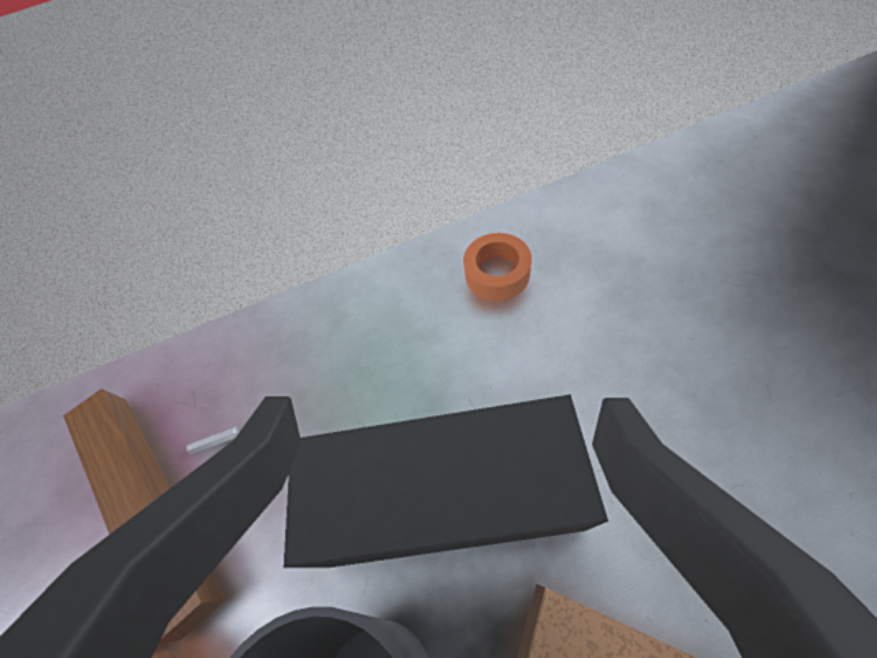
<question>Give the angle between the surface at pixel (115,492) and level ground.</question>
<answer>About 0 deg.</answer>
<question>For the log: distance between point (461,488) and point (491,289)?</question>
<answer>About 15 cm.</answer>
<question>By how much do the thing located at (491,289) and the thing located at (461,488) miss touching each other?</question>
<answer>About 10 cm.</answer>
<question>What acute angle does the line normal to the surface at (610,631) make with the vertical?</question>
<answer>About 0 deg.</answer>
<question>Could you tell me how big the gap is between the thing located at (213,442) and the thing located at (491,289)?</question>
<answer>About 19 cm.</answer>
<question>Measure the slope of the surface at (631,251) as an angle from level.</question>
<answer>About 0 deg.</answer>
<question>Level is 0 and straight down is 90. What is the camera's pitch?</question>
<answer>About 60 deg.</answer>
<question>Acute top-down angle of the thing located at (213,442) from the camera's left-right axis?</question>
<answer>About 19 deg.</answer>
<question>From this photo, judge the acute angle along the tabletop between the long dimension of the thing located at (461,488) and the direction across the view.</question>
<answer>About 7 deg.</answer>
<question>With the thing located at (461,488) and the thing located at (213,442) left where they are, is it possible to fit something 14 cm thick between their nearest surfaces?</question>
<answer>No.</answer>
